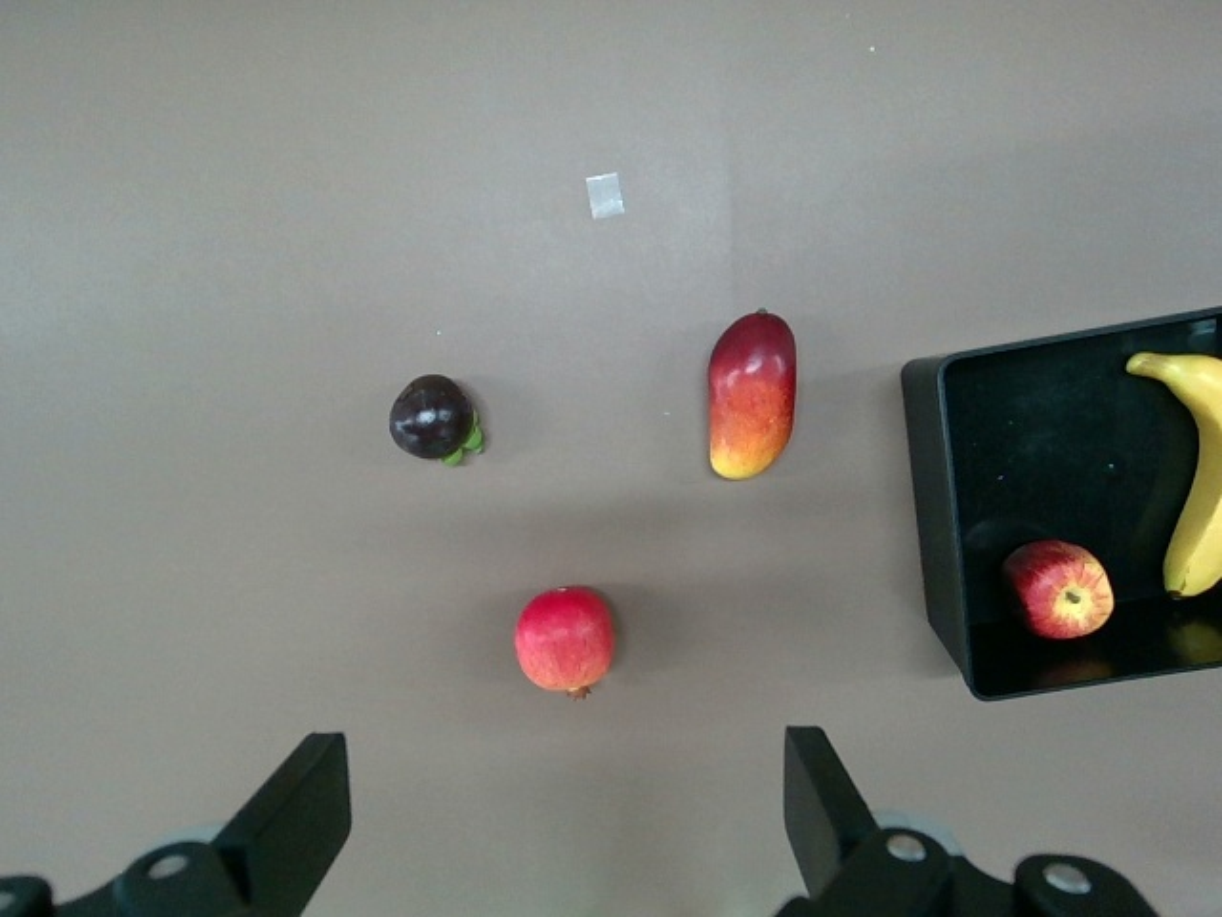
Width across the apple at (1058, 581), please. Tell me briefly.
It's about 0.065 metres across.
